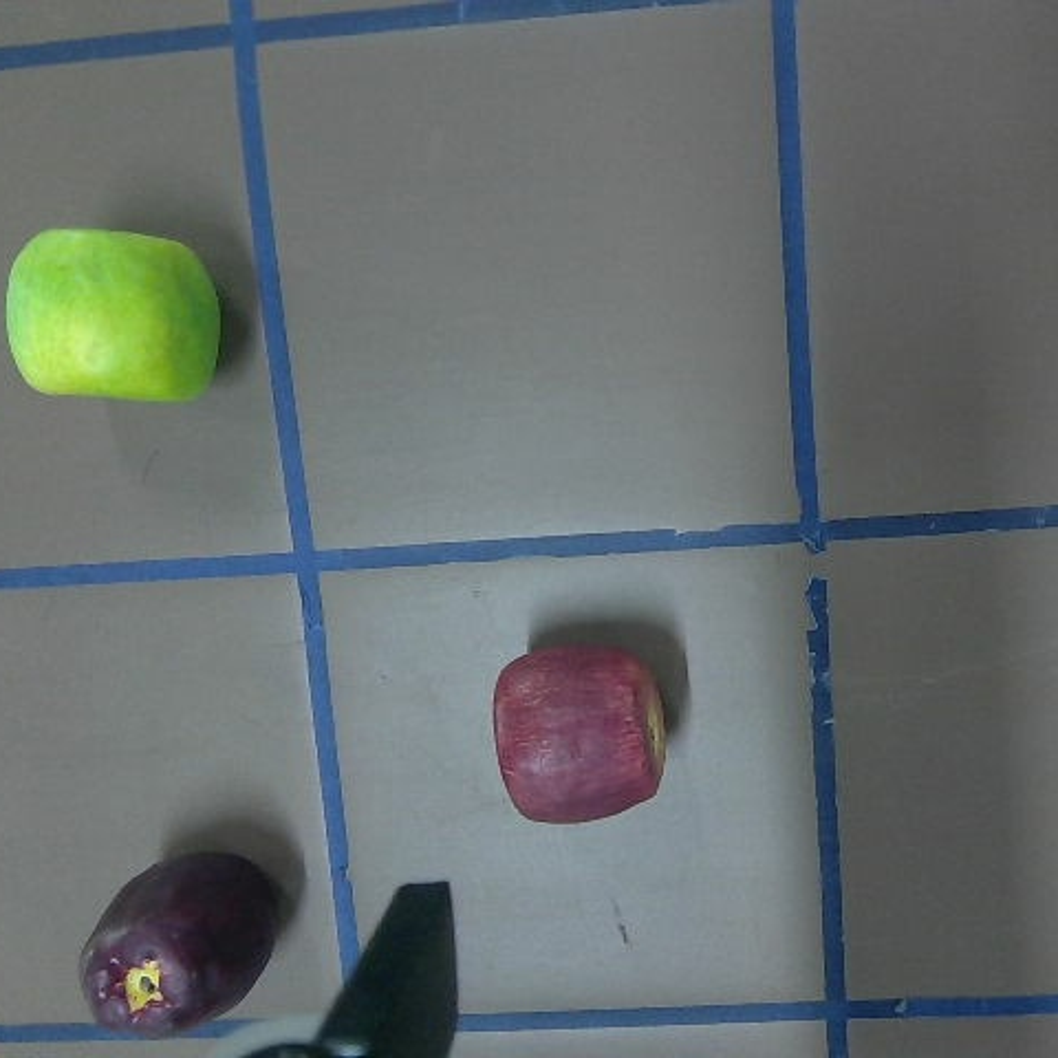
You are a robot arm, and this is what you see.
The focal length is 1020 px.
Width across the red apple at [580, 735], please. (in inches) Just the number. Answer: 2.9
I want to know how far the purple apple at [179, 946] is from the camera. (in inches) Just the number. Answer: 17.3
Find the depth of the red apple at [580, 735]. (in inches) Just the number. Answer: 16.7
